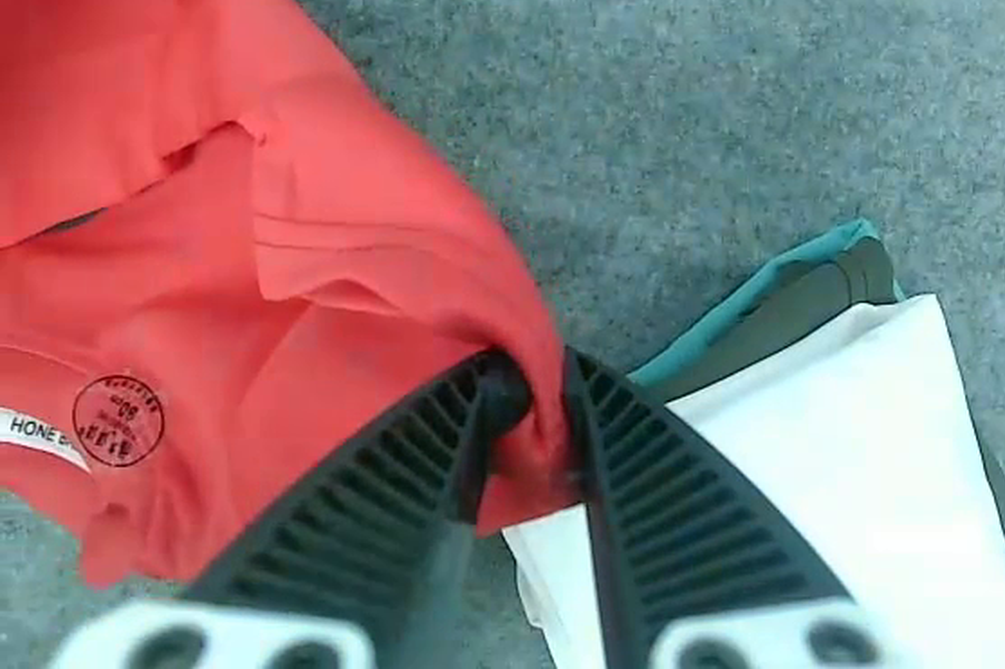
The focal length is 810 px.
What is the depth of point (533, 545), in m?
0.247
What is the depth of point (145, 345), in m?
0.208
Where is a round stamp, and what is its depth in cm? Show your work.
Location: (119, 422)
Opposite edges: (118, 375), (118, 467)
Size in pixels = 467 - 375 = 92 px
Actual size ~ 2.3 cm
Depth = focal length * actual size / size in pixels = 810 * 2.3 / 92 = 20.2 cm
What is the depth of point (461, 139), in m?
0.288
